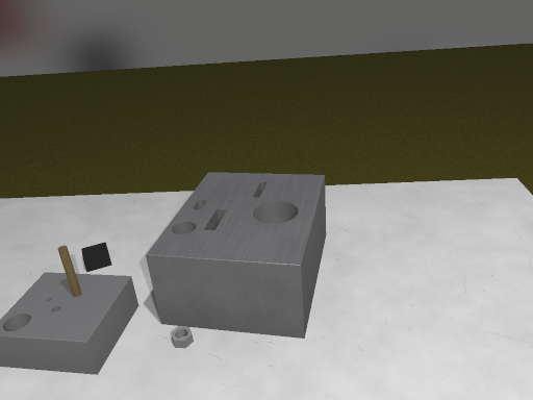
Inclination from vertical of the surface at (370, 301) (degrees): 90
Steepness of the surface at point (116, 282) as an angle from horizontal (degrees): 0
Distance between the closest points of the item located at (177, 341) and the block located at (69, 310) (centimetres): 4.8
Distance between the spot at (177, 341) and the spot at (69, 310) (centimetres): 9.3
